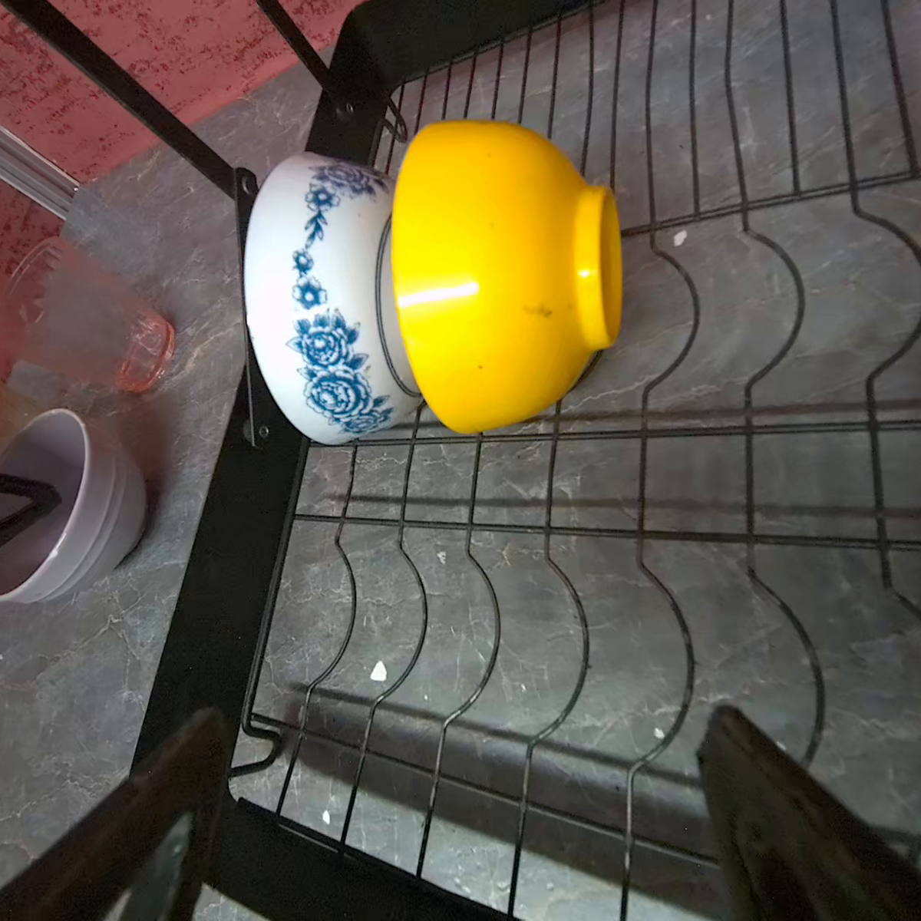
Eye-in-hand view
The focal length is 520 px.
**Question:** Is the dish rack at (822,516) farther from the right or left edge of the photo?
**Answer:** Left

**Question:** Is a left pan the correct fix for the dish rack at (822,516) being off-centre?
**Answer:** No

